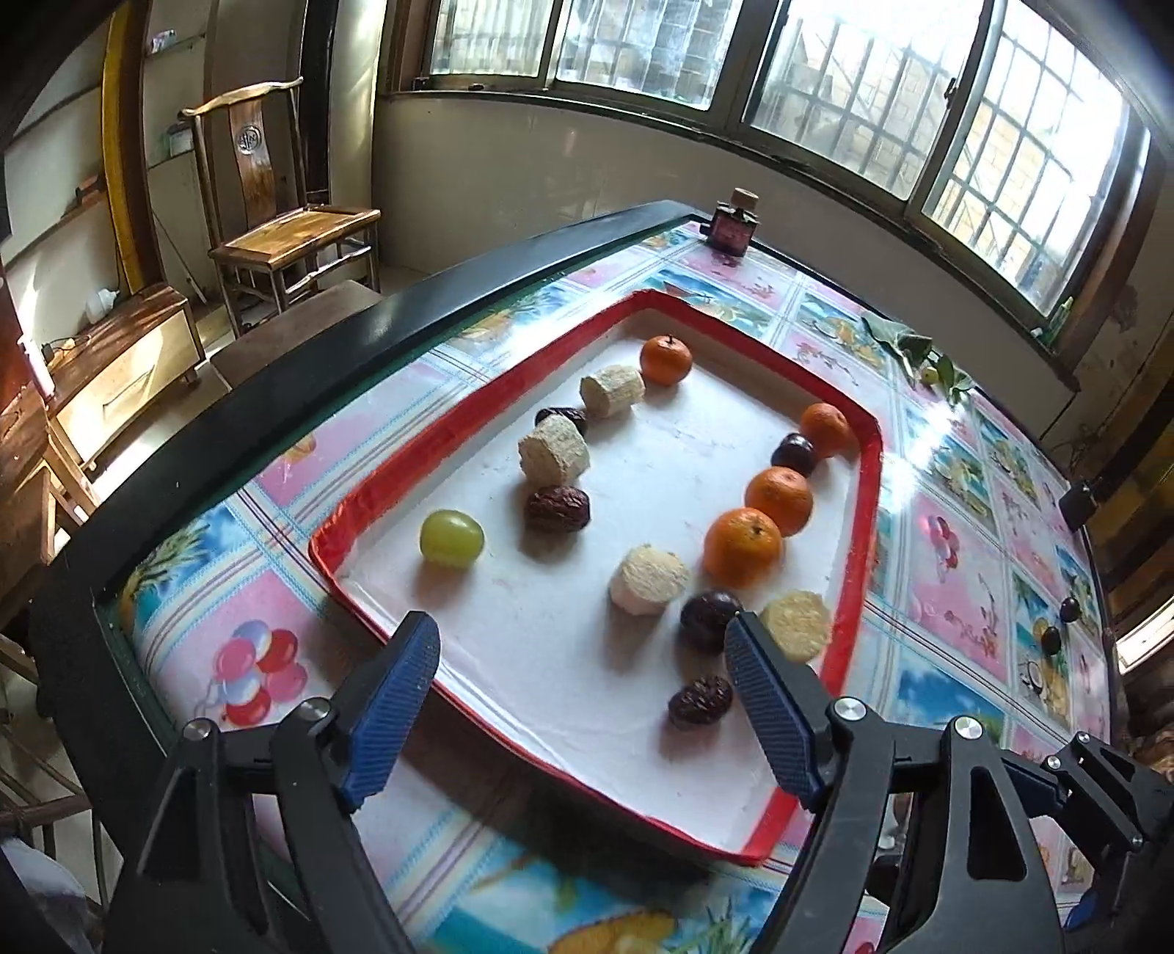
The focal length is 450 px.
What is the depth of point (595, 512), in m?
0.22
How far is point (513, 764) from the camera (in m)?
0.14
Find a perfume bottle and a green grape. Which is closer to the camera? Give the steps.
Perfume bottle: pixel (731, 230), depth ≈ 49.3 cm
Green grape: pixel (450, 534), depth ≈ 17.3 cm
Compare the depths: 17.3 < 49.3
Answer: green grape
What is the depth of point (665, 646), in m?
0.18
